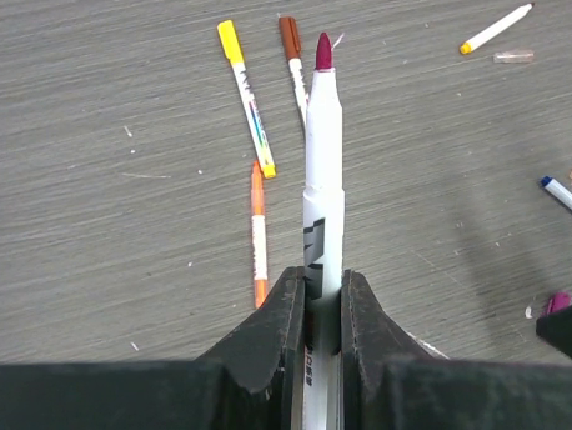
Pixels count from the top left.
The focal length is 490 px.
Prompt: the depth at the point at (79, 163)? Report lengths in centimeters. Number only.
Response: 39.3

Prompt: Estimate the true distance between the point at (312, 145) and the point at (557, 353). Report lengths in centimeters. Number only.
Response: 33.6

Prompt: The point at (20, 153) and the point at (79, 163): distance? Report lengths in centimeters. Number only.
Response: 4.6

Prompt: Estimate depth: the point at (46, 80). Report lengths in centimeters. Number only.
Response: 41.1

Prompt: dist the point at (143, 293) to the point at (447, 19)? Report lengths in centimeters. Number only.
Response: 34.3

